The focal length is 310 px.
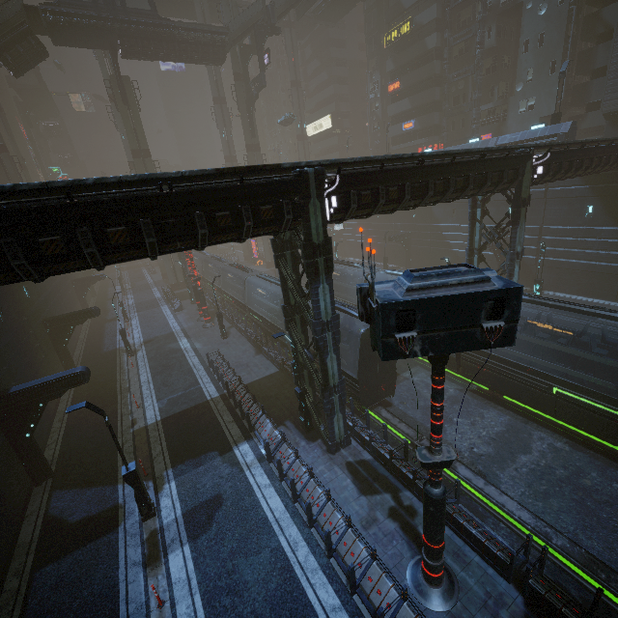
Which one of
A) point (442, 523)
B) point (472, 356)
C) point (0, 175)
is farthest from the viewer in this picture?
point (0, 175)

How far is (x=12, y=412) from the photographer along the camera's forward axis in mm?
13375

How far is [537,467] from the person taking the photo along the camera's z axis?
13.5 metres

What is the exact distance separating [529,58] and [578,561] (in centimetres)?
4748

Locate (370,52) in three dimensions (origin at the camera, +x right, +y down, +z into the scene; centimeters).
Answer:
(1021, -4268, 5144)

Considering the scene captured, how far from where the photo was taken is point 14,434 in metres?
13.6

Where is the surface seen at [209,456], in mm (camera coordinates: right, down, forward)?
(-4862, 7163, 15031)

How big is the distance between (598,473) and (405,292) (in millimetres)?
14512

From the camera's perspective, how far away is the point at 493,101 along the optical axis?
40688 millimetres

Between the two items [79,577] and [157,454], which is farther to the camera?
[157,454]

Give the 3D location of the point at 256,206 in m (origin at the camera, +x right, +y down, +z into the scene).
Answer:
(-1.67, -3.27, 9.81)

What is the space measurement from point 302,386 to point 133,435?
10183 millimetres

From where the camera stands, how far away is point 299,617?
8.88 meters

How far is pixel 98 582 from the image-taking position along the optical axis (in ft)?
34.1

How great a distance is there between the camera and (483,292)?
557 centimetres

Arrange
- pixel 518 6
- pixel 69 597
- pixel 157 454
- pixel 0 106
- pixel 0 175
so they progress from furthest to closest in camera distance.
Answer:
pixel 0 106 → pixel 0 175 → pixel 518 6 → pixel 157 454 → pixel 69 597

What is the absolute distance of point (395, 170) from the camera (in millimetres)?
11227

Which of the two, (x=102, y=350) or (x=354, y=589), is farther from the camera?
(x=102, y=350)

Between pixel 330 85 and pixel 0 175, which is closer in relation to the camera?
pixel 0 175

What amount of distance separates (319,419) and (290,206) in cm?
989

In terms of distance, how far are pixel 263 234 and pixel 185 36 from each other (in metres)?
39.7

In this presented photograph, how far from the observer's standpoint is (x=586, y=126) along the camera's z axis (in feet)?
111

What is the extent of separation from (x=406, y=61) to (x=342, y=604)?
2305 inches
